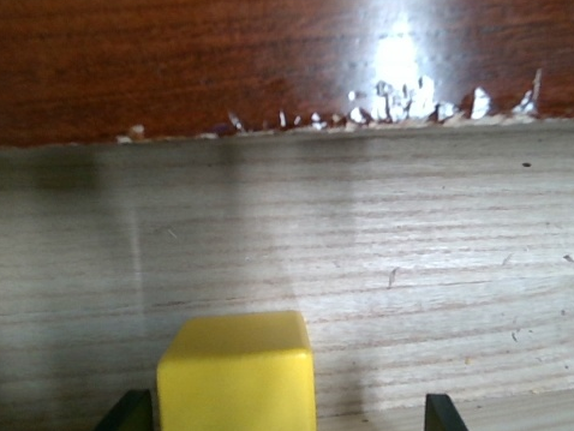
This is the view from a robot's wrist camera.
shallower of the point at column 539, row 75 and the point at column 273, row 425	The point at column 539, row 75
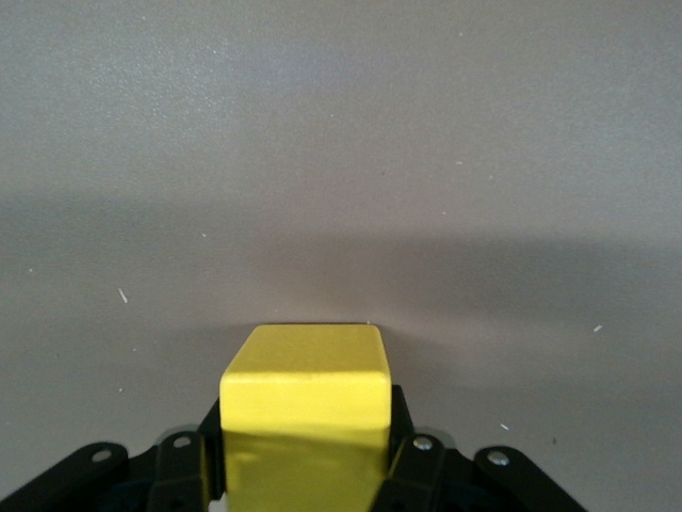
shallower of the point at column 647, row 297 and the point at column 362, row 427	The point at column 362, row 427
